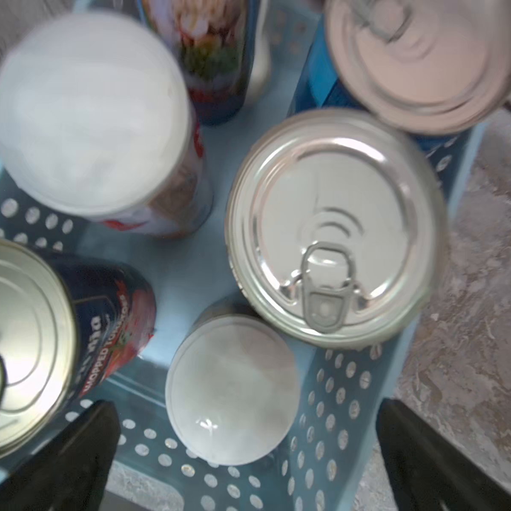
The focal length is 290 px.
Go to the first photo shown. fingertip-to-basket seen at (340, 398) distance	8.5 cm
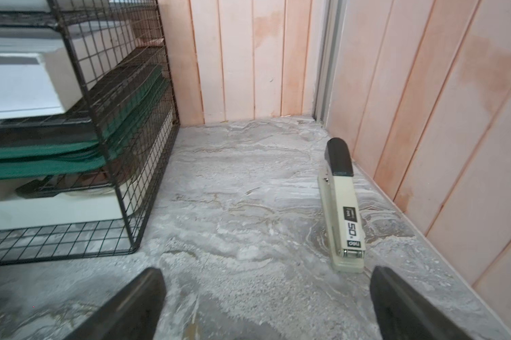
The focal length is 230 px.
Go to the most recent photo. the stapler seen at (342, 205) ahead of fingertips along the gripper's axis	13.7 cm
